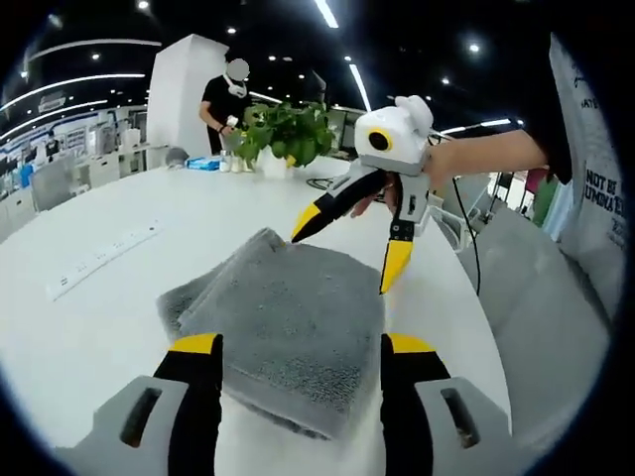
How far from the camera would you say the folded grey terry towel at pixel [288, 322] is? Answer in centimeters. 15.5 centimeters
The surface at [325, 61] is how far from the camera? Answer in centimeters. 322.8 centimeters
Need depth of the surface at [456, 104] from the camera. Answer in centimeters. 331.4 centimeters
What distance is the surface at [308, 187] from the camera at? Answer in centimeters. 66.4 centimeters
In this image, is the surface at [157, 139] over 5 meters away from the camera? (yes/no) No
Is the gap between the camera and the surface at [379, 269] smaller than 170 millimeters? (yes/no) No
